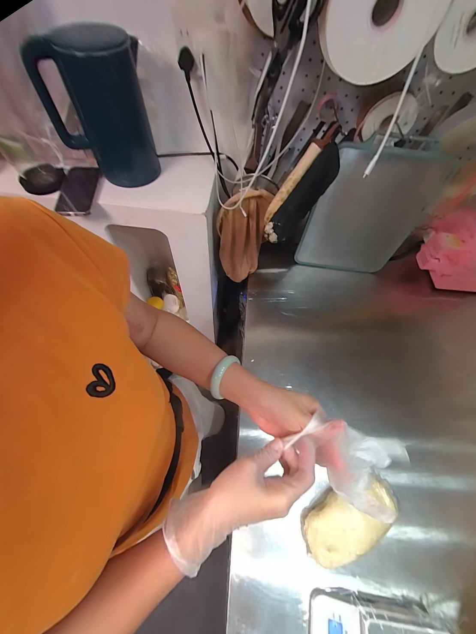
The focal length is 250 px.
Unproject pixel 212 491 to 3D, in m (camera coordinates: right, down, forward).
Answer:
(-0.027, 0.184, 0.259)

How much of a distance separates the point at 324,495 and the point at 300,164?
28.25 inches

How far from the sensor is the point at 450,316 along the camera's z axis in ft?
3.109

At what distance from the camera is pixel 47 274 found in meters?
0.182

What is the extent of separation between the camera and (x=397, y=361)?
3.211ft

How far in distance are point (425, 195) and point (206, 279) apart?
2.139 ft

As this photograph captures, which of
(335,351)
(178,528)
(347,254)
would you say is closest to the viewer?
(178,528)

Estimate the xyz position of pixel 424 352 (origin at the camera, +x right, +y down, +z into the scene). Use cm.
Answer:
(67.1, 12.9, 88.5)

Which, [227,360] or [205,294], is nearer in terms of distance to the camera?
[227,360]

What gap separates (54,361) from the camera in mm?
183

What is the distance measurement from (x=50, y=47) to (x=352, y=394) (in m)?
1.342

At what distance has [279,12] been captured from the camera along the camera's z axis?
356 mm

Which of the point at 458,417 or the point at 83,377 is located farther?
the point at 458,417

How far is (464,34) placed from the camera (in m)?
0.353

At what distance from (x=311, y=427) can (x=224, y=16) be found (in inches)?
25.35

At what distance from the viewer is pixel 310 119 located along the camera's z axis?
590mm

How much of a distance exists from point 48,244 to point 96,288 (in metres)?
0.049

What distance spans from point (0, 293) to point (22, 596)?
0.194 meters

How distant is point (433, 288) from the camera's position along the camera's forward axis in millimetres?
820

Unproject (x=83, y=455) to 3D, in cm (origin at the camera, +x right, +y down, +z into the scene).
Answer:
(-12.1, 10.9, 19.3)

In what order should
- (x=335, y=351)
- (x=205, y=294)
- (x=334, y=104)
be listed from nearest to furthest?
1. (x=334, y=104)
2. (x=205, y=294)
3. (x=335, y=351)

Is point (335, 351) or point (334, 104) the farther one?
point (335, 351)

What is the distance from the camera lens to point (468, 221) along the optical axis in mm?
714
